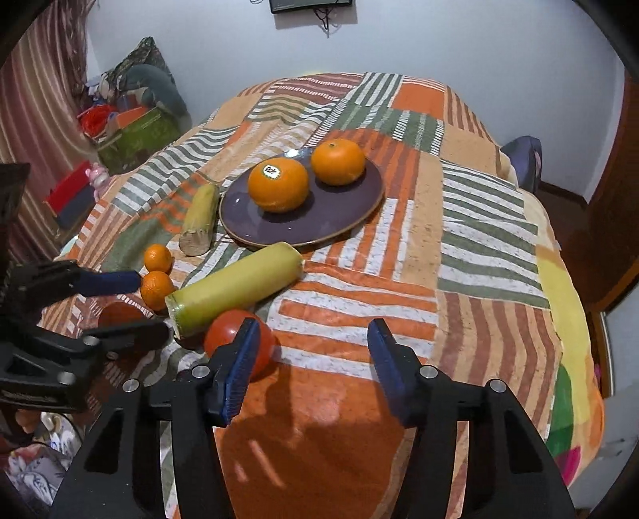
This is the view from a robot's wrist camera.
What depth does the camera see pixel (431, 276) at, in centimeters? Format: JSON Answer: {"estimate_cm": 19.7}
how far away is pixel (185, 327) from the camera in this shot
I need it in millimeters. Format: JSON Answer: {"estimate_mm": 149}
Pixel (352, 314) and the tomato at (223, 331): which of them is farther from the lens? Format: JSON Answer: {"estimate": "pixel (352, 314)"}
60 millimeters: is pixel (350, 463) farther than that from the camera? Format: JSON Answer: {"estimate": true}
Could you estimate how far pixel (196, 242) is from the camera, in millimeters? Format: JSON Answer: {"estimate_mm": 238}
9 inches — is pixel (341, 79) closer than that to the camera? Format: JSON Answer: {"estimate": false}
